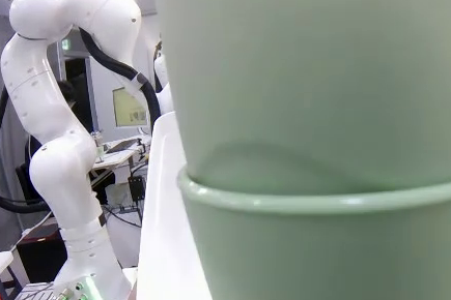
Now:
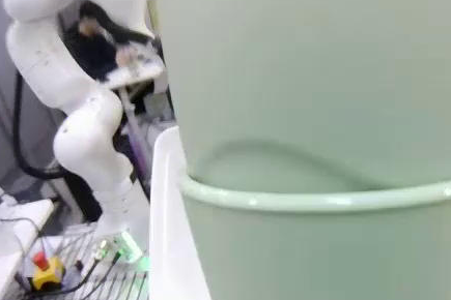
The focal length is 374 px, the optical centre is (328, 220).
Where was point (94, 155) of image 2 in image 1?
[69, 180]
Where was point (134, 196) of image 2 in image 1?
[102, 238]
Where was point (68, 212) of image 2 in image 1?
hidden
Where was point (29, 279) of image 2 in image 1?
out of view
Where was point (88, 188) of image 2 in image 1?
[46, 272]
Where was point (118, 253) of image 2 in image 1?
out of view
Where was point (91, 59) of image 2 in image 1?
hidden
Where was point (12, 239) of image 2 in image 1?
out of view
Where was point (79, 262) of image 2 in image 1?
out of view
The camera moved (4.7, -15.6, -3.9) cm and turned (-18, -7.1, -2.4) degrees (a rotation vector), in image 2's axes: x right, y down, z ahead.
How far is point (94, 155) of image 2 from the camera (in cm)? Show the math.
Match in image 1: (69, 180)
Lens distortion: too large to triangulate
Estimated depth ~ 65.7 cm
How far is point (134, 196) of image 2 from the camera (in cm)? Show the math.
Match in image 1: (102, 238)
Lens distortion: too large to triangulate
Estimated depth ~ 80.1 cm
